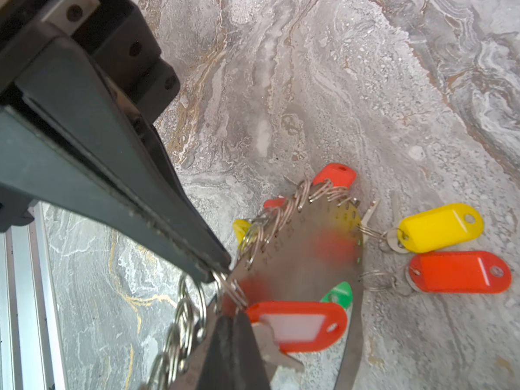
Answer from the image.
Would turning the camera left reduce the error in centring the red-tagged key located at 443,272?
A) no B) yes
A
Because of the yellow tag located at 448,225, which side of the frame is the risky lane, left or right?
A) left B) right
B
Which way should the red-tagged key located at 443,272 slide to reach the nearer side edge of the photo, left or right?
A) right B) left
A
